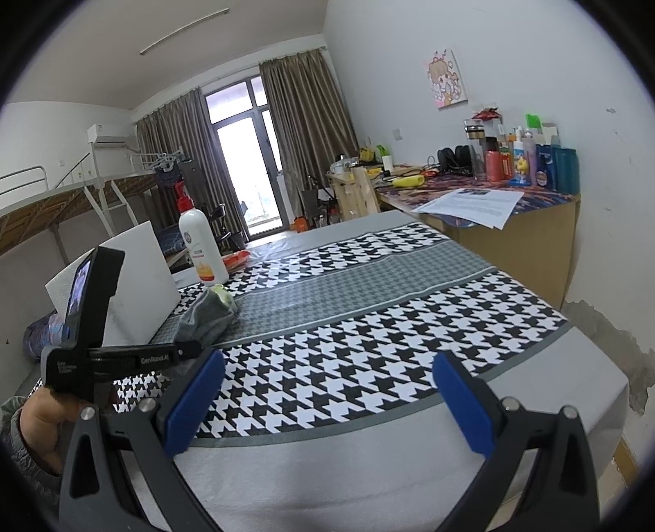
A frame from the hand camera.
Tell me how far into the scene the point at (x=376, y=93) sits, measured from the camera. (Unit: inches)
72.2 inches
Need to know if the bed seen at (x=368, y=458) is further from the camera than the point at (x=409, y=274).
no
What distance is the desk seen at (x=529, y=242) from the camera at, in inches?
17.6 inches
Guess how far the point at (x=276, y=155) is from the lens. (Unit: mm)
3421 millimetres
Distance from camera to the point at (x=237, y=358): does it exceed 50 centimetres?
no
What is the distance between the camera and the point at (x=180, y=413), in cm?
6.5 centimetres
